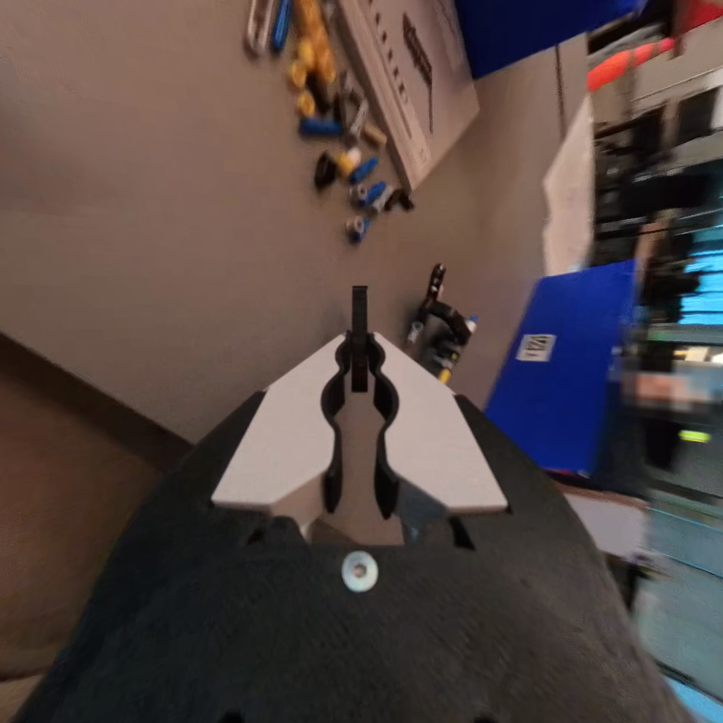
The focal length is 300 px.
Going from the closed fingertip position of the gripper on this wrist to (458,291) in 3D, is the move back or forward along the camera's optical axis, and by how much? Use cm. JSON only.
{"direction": "forward", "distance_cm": 11.9}

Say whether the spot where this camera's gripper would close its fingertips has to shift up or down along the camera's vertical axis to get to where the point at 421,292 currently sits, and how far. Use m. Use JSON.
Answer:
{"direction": "up", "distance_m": 0.038}

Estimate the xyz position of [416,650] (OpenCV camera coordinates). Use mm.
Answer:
(8, 40, 42)

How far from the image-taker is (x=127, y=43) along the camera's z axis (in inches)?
3.87

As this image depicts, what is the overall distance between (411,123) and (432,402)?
0.194 m

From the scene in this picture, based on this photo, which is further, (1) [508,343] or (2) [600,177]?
(2) [600,177]

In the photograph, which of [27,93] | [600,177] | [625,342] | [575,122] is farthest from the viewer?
[600,177]

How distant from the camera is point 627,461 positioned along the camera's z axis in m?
0.279

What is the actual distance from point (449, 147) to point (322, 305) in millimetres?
168

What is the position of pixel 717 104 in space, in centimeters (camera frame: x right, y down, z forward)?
(351.5, -254.0, 299.8)

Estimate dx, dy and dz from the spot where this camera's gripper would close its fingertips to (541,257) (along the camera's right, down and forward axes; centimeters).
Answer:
(25.4, -13.3, 27.7)

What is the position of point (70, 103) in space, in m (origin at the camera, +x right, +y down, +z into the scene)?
(-0.087, -0.077, 0.091)

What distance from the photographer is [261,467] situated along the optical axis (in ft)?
0.234

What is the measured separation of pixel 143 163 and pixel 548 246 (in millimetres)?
502

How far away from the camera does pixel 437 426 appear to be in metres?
0.083

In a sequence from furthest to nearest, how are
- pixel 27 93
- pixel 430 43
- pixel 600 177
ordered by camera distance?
pixel 600 177
pixel 430 43
pixel 27 93

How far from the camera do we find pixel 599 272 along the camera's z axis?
0.373 metres

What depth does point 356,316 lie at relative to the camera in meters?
0.144

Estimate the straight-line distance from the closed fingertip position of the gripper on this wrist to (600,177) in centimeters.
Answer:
441.6

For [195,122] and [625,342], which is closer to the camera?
[195,122]

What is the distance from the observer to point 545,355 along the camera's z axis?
1.127ft

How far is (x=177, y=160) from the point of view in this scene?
11.1 centimetres

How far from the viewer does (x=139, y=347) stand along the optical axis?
109mm

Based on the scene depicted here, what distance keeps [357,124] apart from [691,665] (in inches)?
250.92

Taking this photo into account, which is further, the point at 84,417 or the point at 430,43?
the point at 430,43

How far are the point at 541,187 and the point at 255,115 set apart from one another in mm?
407

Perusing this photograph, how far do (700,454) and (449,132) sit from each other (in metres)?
6.017
